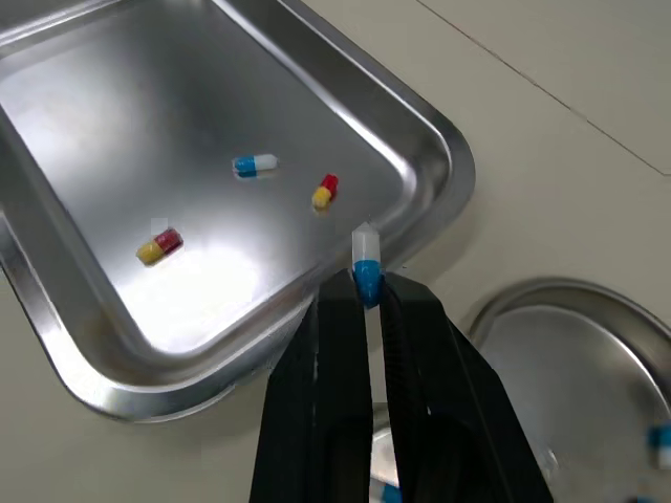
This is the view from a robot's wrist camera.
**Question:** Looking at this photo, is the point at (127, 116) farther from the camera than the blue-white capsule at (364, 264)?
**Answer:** Yes.

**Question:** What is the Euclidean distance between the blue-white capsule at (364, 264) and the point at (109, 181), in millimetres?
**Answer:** 180 mm.

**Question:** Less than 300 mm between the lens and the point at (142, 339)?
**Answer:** Yes.

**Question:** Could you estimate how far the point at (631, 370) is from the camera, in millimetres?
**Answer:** 181 mm.

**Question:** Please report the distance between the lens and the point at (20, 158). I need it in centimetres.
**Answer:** 22 cm.

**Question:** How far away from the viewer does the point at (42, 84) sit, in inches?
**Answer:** 10 in.

